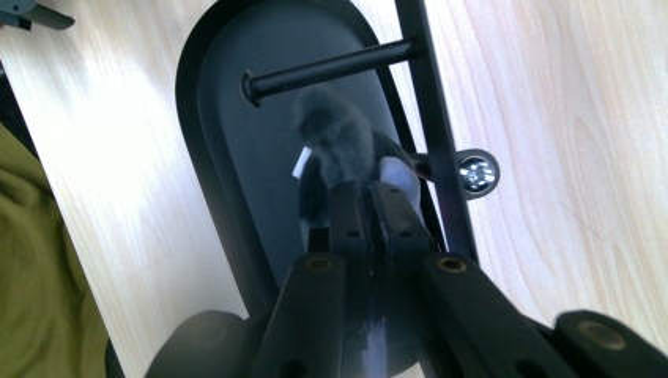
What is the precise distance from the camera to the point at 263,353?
4.8 cm

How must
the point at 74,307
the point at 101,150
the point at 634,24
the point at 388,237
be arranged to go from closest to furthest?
the point at 388,237, the point at 634,24, the point at 101,150, the point at 74,307

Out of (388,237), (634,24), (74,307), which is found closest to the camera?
(388,237)

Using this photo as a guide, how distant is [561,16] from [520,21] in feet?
0.092

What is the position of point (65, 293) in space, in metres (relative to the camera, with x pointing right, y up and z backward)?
(-0.277, -0.109, -0.351)

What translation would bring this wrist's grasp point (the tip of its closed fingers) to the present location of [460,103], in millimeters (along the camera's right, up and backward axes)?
(86, 70, -142)

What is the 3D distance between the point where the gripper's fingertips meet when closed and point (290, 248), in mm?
176

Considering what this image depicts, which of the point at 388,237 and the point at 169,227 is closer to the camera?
the point at 388,237

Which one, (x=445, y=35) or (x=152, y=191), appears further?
(x=152, y=191)

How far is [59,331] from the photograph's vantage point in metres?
0.353

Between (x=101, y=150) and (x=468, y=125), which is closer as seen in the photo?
(x=468, y=125)

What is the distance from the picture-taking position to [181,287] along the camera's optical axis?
294 mm

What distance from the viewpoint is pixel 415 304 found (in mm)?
76

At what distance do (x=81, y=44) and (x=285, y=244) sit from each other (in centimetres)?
23.2

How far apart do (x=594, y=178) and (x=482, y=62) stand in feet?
0.396

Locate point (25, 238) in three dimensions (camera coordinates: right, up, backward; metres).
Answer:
(-0.313, -0.051, -0.346)

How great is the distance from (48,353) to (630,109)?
0.574 meters

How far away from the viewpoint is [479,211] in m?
0.263

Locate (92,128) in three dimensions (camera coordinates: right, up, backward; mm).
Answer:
(-201, 50, -283)

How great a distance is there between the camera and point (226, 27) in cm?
26.1

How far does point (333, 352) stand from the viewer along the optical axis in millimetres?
48

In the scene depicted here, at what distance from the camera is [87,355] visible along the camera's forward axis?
0.378 meters

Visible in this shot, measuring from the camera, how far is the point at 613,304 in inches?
10.36

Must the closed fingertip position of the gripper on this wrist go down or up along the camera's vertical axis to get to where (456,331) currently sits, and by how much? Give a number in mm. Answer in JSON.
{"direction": "down", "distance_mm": 16}

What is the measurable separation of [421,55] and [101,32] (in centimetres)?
29.8

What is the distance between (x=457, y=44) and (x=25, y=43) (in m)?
0.345

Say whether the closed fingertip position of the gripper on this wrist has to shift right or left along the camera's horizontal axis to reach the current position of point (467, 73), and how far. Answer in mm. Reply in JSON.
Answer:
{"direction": "right", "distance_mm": 90}
